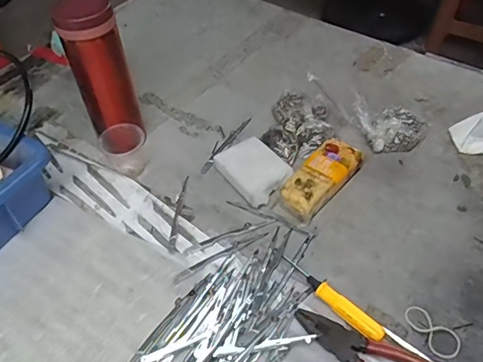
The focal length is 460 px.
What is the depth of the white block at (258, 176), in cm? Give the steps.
Edge pixels: (216, 154), (268, 202)
Actual span parallel to the image plane: about 8.4 cm
Apparent span = sqrt((268 - 216)^2 + (202 - 154)^2) = 71 px
Depth = focal length * actual span / apparent span = 460 * 8.4 / 71 = 54.4 cm
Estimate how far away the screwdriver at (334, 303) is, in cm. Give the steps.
Edge pixels: (282, 258), (384, 338)
Actual span parallel to the image plane: about 12.2 cm
Apparent span = sqrt((384 - 282)^2 + (338 - 258)^2) = 130 px
Depth = focal length * actual span / apparent span = 460 * 12.2 / 130 = 43.2 cm
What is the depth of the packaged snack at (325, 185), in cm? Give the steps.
Edge pixels: (354, 147), (291, 213)
Actual span parallel to the image plane: about 10.3 cm
Apparent span = sqrt((354 - 291)^2 + (213 - 147)^2) = 91 px
Depth = focal length * actual span / apparent span = 460 * 10.3 / 91 = 52.1 cm
